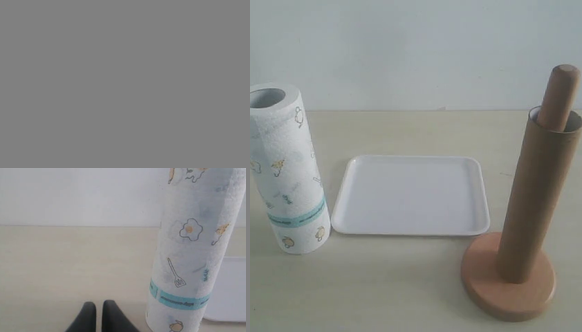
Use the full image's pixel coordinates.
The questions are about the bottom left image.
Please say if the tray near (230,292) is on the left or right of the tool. Right.
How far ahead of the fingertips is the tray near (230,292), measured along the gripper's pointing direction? 277 mm.
